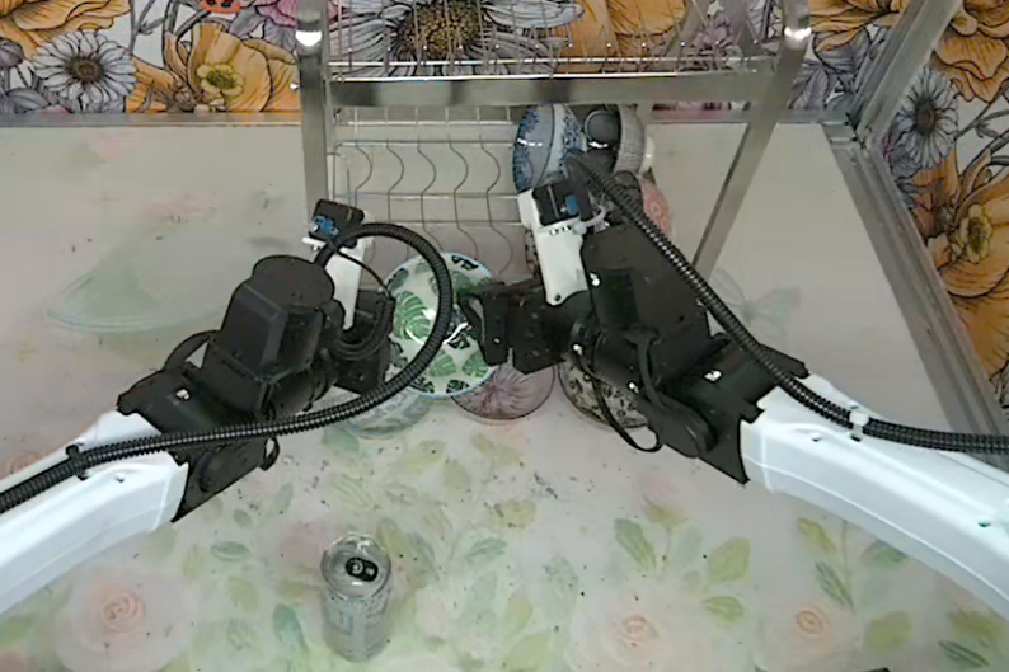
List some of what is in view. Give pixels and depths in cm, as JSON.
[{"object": "silver drink can", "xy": [356, 568], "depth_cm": 72.8}]
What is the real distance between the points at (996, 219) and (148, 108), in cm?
100.3
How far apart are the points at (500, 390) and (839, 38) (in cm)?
63.5
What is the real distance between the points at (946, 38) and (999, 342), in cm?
35.6
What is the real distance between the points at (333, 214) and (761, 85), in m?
0.363
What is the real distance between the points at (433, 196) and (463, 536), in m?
0.385
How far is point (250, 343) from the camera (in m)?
0.614
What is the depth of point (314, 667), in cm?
82.1
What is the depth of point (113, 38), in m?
1.167
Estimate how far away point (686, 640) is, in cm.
84.0
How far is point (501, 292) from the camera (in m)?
0.750
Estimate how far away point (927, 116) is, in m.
1.168
